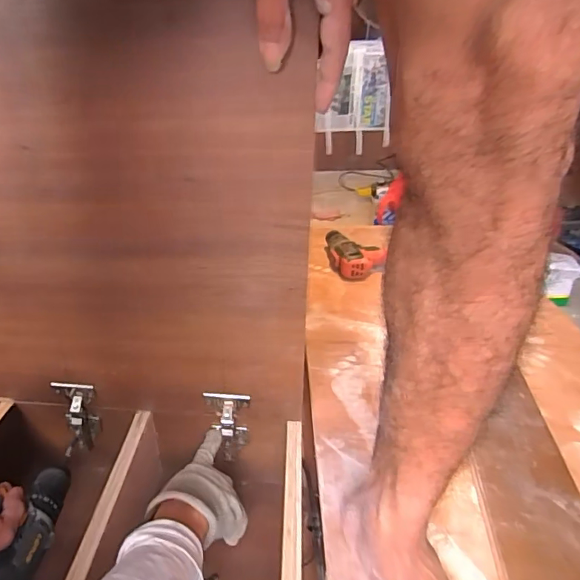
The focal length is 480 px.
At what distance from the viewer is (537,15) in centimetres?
22.9

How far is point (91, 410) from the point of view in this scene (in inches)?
25.46

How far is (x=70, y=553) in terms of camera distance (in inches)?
24.13

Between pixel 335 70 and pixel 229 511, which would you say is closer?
pixel 335 70

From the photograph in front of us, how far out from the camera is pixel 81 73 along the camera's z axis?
38.2 cm

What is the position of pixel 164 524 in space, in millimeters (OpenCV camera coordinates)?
(-117, 216, 423)

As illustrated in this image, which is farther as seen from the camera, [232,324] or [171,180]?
[232,324]

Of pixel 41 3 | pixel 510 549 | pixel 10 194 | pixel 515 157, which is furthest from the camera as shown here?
pixel 510 549

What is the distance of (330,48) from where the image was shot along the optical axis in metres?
0.363

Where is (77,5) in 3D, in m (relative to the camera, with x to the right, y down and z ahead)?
(-0.170, -0.226, 0.360)

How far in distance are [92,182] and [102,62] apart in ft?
0.360

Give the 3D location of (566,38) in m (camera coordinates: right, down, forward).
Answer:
(0.115, -0.108, 0.230)

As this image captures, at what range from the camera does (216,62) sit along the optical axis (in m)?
0.389

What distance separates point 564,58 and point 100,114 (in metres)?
0.335

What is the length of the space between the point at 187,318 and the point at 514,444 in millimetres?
431

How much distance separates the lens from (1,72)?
1.260ft

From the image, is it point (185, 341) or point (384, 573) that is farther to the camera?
point (185, 341)

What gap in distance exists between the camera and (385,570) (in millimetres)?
432

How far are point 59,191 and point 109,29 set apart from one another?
162 millimetres

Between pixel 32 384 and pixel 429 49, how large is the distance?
0.616 m

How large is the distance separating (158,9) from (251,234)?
8.05 inches

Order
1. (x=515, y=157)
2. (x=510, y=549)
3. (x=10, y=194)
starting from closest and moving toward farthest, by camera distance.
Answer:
(x=515, y=157) → (x=10, y=194) → (x=510, y=549)

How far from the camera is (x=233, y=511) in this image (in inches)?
21.13
